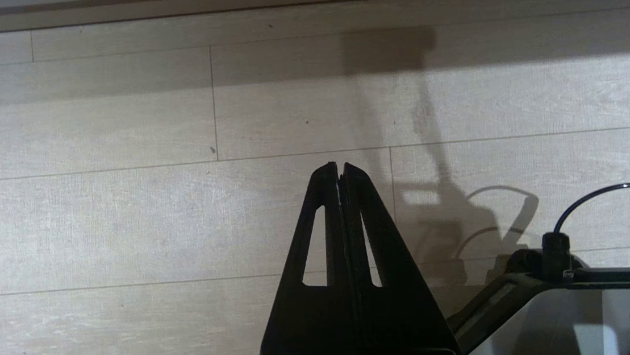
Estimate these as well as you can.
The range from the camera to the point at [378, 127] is 0.614 m.
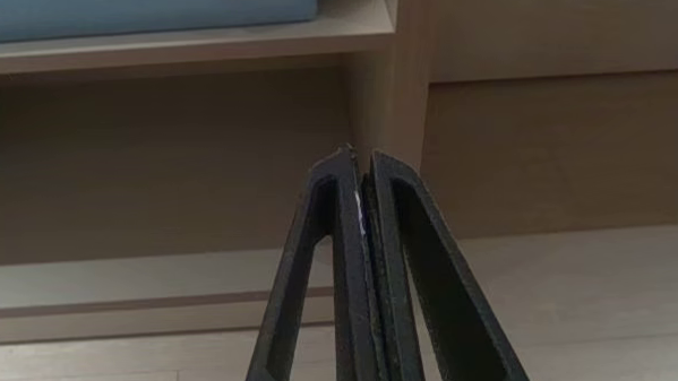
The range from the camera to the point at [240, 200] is 1.023 m.
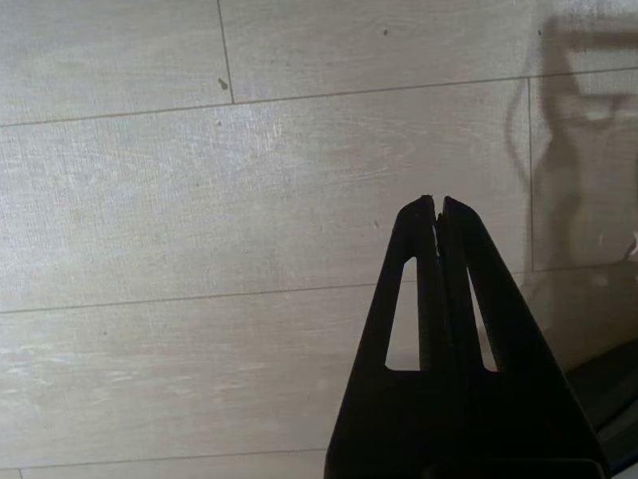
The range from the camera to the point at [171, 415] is 0.626 m.
